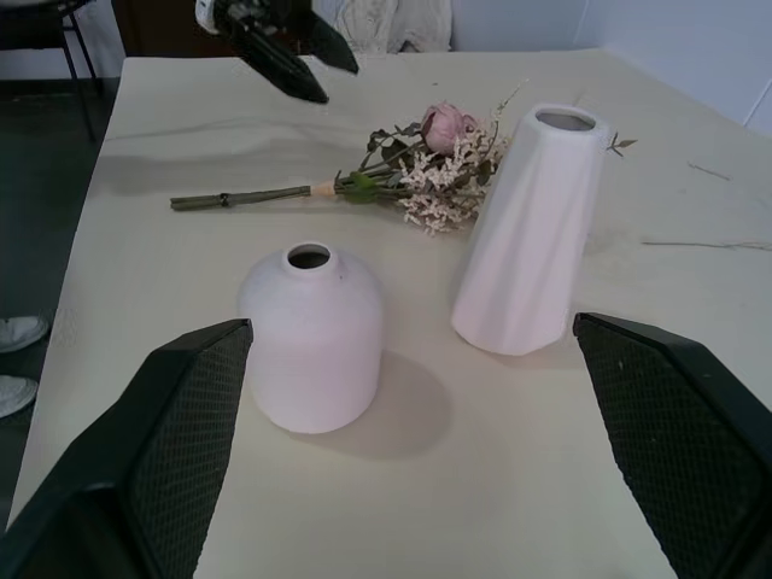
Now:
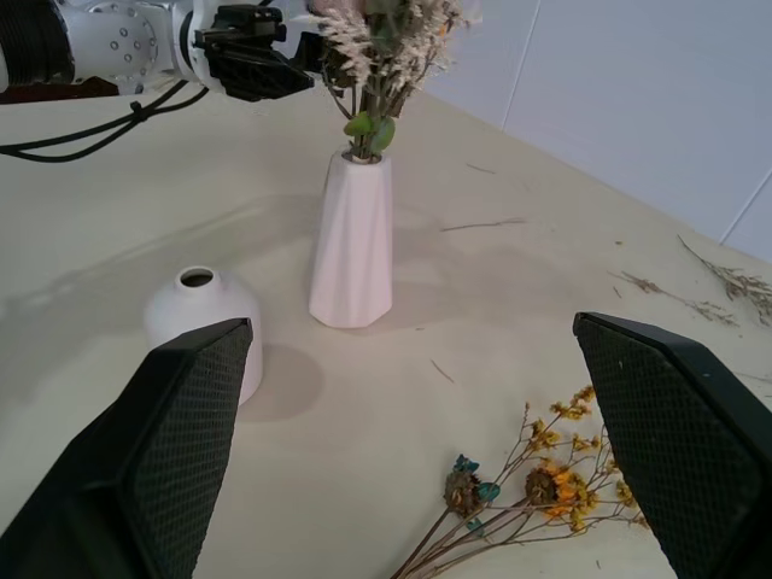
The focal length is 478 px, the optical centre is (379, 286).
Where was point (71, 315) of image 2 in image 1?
[190, 274]
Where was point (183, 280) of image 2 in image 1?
[292, 257]
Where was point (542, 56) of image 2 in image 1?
out of view
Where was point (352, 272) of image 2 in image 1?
[519, 281]
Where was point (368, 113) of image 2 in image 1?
moved
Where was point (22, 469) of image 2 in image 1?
hidden
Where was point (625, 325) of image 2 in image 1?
on the gripper
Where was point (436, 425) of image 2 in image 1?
[603, 528]
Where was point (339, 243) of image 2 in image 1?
[508, 239]
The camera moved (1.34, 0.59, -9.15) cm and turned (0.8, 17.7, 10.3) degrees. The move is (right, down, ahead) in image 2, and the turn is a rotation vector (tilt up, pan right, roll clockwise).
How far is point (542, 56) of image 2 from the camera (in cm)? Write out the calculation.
Match in image 1: out of view, so can't triangulate
Depth by eye ≈ 74.1 cm
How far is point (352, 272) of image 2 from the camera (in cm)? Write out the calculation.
Match in image 1: (519, 281)
Lens distortion: small
Corrected for the turn = (519, 281) rotated by (-0.8, -17.7, -10.3) degrees = (366, 277)
Shift in x = 366 - 352 = 14 px
Pixels from centre = 366 - 379 = -13 px
Depth = (focal length * move right - pixels from centre * move ahead) / shift = (478 * 1.34 - (-13) * (-9.15)) / 14 = (640.52 - 118.95) / 14 = 521.57 / 14 = 37.3 cm
